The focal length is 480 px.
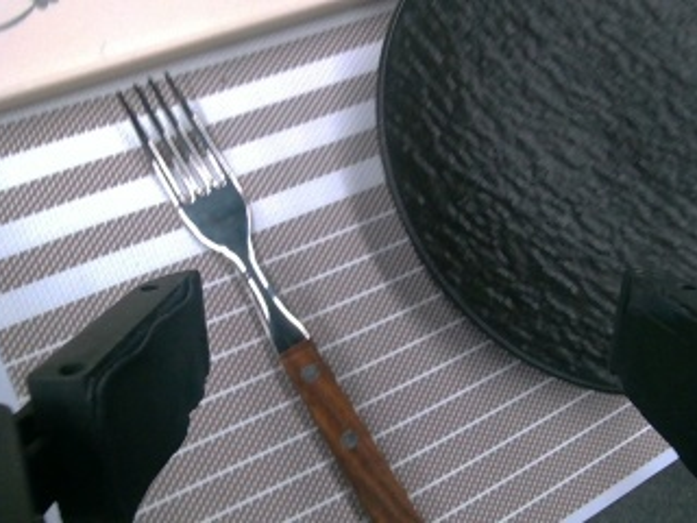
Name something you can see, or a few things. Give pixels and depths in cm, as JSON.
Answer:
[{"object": "striped mat", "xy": [68, 208], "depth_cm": 17.2}, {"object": "black plate", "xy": [610, 164], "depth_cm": 19.9}, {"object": "fork", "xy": [264, 312], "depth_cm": 17.6}]

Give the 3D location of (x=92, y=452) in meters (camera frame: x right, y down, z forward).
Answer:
(-0.033, 0.025, 0.062)

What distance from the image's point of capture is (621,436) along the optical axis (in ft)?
0.634

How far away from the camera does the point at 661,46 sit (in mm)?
208

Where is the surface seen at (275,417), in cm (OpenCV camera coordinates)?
(-2.6, 5.7, 17.4)

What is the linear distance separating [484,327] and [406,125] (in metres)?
0.079

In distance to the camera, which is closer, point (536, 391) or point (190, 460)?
point (190, 460)

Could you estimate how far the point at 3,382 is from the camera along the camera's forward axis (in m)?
0.163

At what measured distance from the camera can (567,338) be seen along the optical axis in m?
0.178

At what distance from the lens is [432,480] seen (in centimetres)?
17.9

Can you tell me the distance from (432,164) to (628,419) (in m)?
0.136

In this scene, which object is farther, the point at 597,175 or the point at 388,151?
the point at 597,175

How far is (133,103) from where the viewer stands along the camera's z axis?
0.179 metres

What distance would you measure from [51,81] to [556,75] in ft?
0.650

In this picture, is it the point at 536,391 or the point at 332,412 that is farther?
the point at 536,391

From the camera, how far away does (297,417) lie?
17.5 centimetres

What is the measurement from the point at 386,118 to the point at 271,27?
6.4 centimetres

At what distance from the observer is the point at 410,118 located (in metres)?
0.176
